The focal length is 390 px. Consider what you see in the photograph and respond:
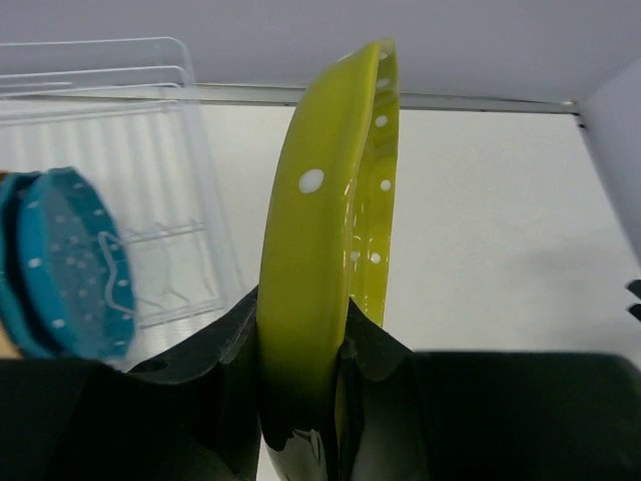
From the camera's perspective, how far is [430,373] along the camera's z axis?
34mm

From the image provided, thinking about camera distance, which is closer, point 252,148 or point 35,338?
point 35,338

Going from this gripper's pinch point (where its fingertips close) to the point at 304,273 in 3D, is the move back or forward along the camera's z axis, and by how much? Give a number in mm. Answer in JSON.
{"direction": "back", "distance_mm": 52}

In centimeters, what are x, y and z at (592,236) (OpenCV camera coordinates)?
(50.2, -1.8, 70.4)

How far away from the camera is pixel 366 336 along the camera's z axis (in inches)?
3.62

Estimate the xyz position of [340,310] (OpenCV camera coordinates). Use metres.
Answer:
(0.006, 0.016, 0.096)

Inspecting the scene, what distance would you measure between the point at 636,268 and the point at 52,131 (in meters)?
0.98

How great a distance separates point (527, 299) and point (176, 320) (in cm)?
53.2

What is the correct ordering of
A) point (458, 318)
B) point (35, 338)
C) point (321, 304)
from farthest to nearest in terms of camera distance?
point (458, 318)
point (35, 338)
point (321, 304)

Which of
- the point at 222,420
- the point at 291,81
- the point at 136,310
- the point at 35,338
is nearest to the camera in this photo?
the point at 222,420

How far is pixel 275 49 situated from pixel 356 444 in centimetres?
60.0

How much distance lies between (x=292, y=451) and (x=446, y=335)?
512mm

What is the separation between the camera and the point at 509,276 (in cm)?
63.0

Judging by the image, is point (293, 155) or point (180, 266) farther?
point (180, 266)

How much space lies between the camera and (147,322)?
0.48 metres

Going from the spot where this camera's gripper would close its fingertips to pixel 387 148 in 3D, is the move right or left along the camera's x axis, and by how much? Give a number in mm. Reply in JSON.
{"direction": "right", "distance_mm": 44}

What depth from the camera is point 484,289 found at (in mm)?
611

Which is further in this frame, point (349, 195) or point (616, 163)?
point (616, 163)

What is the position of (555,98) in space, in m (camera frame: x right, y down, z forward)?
(0.506, -0.313, 0.819)

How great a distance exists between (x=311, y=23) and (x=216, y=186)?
0.26m

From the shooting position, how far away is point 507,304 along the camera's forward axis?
0.61 meters

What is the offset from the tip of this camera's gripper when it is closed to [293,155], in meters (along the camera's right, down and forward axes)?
(-0.001, -0.042, -0.043)

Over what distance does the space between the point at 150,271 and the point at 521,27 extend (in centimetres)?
65.8

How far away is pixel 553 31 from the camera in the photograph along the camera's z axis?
627 millimetres

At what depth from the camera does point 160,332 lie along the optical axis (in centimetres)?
47.6

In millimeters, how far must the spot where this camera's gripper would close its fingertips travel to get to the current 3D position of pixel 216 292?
383

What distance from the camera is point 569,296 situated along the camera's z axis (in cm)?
64.8
